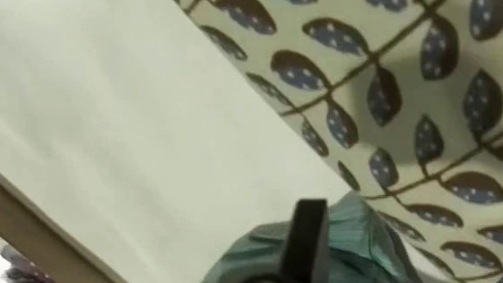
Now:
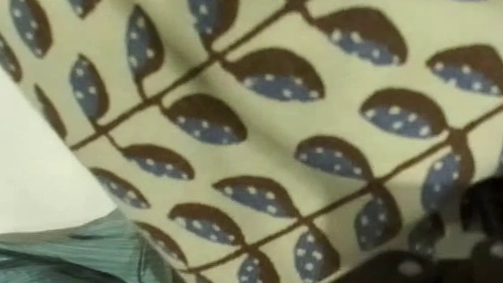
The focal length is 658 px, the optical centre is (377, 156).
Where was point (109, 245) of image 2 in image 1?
[345, 228]
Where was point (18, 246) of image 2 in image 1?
[274, 234]
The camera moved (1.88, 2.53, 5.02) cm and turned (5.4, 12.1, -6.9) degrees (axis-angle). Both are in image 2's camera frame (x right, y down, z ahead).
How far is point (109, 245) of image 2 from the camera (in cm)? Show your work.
Same point in image 1: (345, 228)
Lens distortion: small
Without the rotation = (345, 228) rotated by (-5.4, -12.1, 6.9) degrees = (188, 282)
Shift in x = 188 - 109 = 79 px
Pixels from centre = 188 - 377 = -189 px
Depth = (focal length × move right - pixels from centre × move ahead) / shift = (658 × 1.88 - (-189) × 5.02) / 79 = (1237.04 - (-948.78)) / 79 = 2185.82 / 79 = 27.7 cm
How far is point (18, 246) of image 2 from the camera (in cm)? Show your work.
Same point in image 1: (274, 234)
Lens distortion: small
Without the rotation = (274, 234) rotated by (-5.4, -12.1, 6.9) degrees = (108, 282)
Shift in x = 108 - 18 = 90 px
Pixels from centre = 108 - 377 = -269 px
Depth = (focal length × move right - pixels from centre × move ahead) / shift = (658 × 1.88 - (-269) × 5.02) / 90 = (1237.04 - (-1350.38)) / 90 = 2587.42 / 90 = 28.7 cm
